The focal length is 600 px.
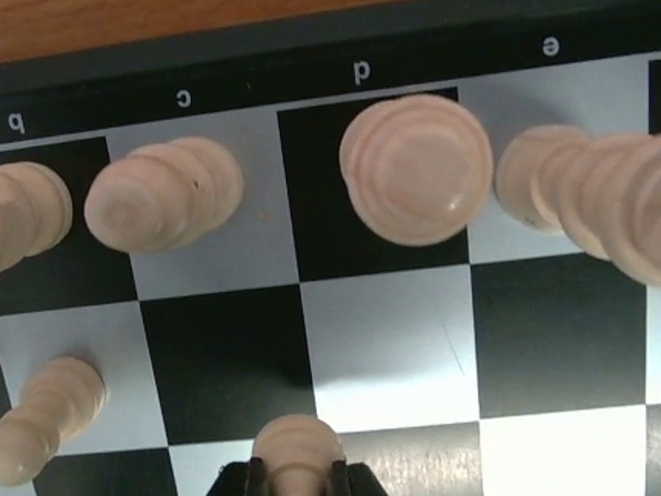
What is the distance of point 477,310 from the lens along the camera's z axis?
0.113 meters

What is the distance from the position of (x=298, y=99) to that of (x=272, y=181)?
1.5 cm

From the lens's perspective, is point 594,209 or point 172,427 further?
point 172,427

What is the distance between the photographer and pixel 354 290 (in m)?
0.113

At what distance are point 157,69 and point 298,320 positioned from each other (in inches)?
2.04

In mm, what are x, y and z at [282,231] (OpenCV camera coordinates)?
(-9, -3, 111)

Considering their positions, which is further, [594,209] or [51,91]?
[51,91]

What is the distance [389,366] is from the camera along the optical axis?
116mm

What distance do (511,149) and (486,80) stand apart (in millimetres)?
13

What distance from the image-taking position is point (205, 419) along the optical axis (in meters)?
0.118

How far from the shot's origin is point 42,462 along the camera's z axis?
96mm

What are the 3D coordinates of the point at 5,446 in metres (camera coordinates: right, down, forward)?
(-0.053, 0.032, 0.092)

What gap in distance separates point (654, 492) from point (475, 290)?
5.6 centimetres

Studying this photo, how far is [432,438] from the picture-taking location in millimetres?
118

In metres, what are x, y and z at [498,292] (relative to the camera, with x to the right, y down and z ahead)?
(0.031, 0.008, 0.113)

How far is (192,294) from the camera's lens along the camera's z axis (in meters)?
0.114

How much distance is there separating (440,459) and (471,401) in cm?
1.4

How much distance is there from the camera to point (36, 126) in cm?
10.8

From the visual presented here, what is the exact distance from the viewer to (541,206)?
9.4cm

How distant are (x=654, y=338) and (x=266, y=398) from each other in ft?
0.243
